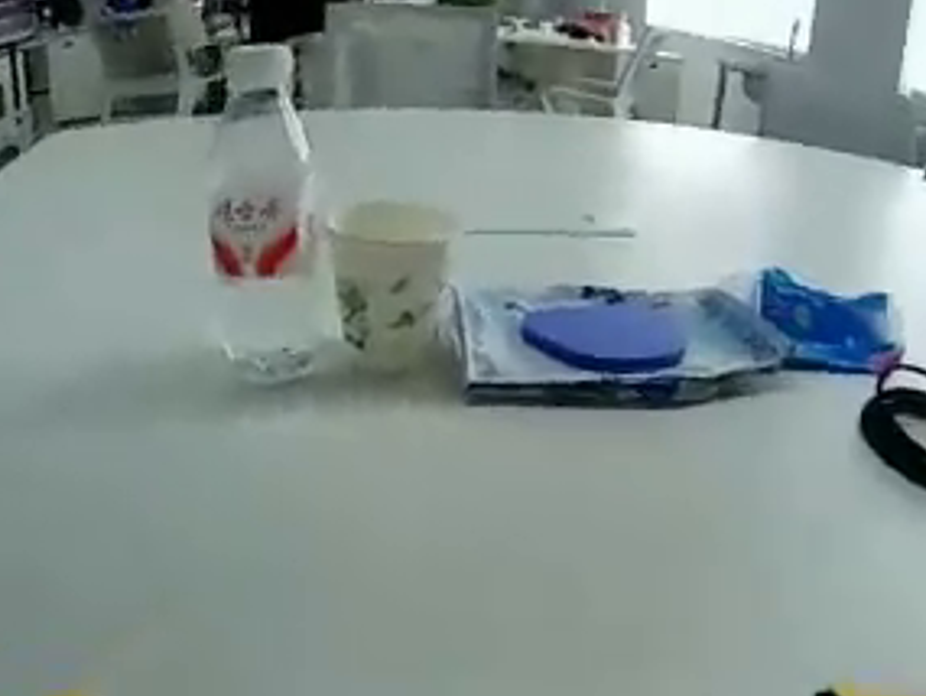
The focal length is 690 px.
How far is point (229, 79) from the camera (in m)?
0.291
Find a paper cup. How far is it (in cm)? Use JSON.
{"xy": [385, 245], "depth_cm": 33.5}
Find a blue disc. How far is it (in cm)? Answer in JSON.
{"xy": [602, 336], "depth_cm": 41.3}
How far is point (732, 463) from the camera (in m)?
0.336
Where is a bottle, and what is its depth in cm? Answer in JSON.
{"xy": [261, 232], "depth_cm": 31.8}
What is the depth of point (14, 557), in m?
0.244
